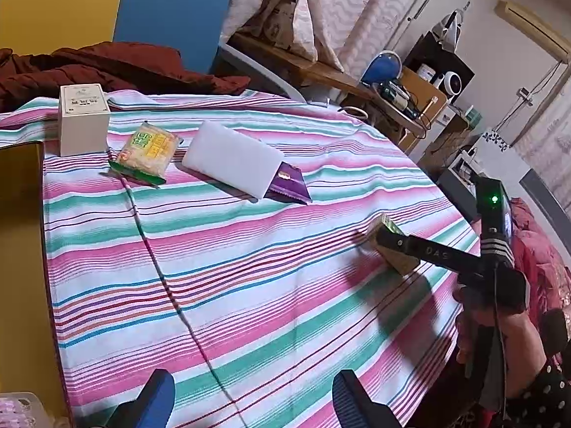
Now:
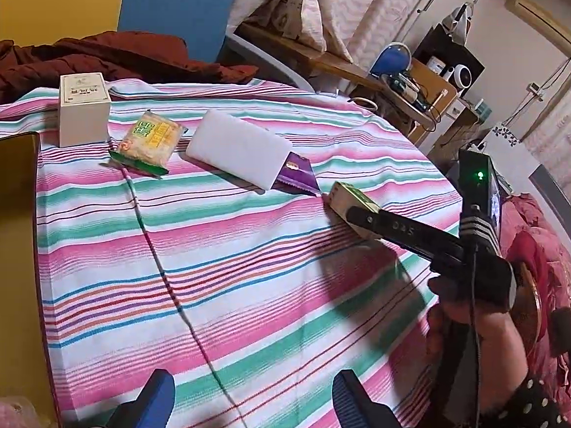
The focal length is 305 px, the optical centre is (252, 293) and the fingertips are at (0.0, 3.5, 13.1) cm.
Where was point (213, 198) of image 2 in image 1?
[209, 207]
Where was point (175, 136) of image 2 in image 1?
[171, 146]
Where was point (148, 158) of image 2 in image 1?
[146, 168]
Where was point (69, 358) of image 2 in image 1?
[74, 357]
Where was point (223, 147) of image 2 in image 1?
[218, 157]
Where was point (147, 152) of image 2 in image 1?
[145, 162]
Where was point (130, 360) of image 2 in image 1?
[133, 359]
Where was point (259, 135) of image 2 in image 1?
[252, 146]
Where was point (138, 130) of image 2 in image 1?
[136, 141]
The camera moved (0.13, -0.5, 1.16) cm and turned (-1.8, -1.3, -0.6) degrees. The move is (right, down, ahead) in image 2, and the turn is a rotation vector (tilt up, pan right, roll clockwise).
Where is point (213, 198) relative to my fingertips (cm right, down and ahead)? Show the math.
In image 1: (209, 207)
Lens distortion: small
Corrected for the turn = (209, 207) rotated by (1.8, 1.3, 0.6) degrees = (217, 196)
Shift in x = 217 - 213 = 4 px, too small to triangulate
Depth by eye: about 27.0 cm
Right of the camera: about -3.6 cm
Down from the camera: about -8.7 cm
Offset = (right, down, depth) - fingertips = (-3.6, -8.7, 27.0) - (0.0, 3.5, 13.1) = (-3.6, -12.2, 13.9) cm
Between the fingers? no
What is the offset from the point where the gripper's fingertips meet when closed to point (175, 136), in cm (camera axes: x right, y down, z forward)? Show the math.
In image 1: (171, 146)
Lens distortion: too large to triangulate
Depth by eye: about 28.5 cm
Right of the camera: about -8.2 cm
Down from the camera: about -16.6 cm
Offset = (right, down, depth) - fingertips = (-8.2, -16.6, 28.5) - (0.0, 3.5, 13.1) = (-8.2, -20.1, 15.4) cm
Between the fingers? no
